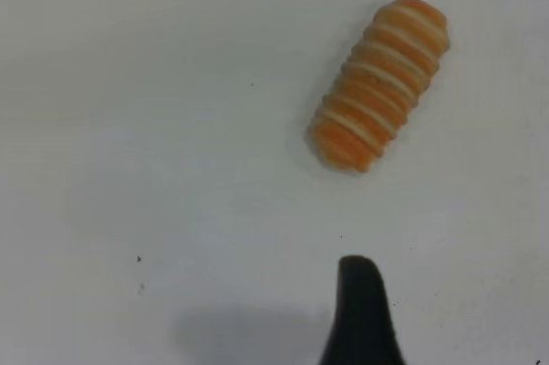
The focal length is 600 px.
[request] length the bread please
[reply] 14.8 cm
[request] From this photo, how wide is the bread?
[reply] 6.3 cm
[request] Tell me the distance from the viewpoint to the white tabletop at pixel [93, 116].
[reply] 48.6 cm
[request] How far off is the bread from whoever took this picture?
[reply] 44.3 cm
